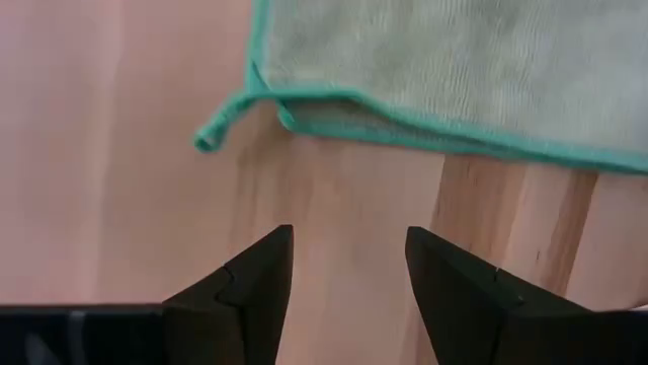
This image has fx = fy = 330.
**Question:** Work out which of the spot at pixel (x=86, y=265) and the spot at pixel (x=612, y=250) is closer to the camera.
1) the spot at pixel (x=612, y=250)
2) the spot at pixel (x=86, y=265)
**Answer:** 2)

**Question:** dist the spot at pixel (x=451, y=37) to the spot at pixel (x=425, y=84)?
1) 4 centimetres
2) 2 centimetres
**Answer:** 2)

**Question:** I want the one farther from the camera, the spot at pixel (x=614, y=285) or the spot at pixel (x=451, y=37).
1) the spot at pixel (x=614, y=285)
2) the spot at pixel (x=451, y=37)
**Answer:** 1)

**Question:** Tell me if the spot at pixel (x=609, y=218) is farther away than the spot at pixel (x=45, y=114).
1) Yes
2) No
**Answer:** 1)

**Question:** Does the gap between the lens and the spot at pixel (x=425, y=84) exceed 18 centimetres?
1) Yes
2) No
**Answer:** 2)

